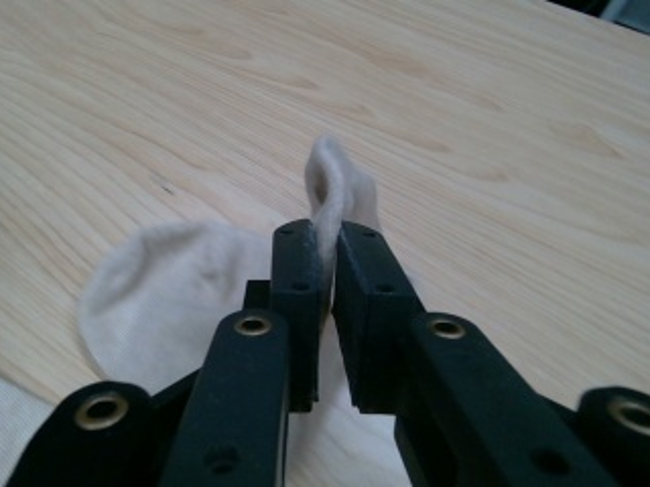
(1) Depth comparison between the surface at column 472, row 61 and the surface at column 198, row 181: which is farther?
Solution: the surface at column 472, row 61
(2) Depth comparison between the surface at column 648, row 78 and the surface at column 128, row 33: which is farther?
Solution: the surface at column 648, row 78
(3) Depth comparison between the surface at column 47, row 453 and the surface at column 620, row 104: which is farther?
Solution: the surface at column 620, row 104
(4) From where this photo was taken, how far away is the surface at column 157, row 122?
Solution: 0.225 meters
(5) How long would a straight line from the surface at column 128, row 33 to the surface at column 157, row 122 be?
Solution: 0.094 meters
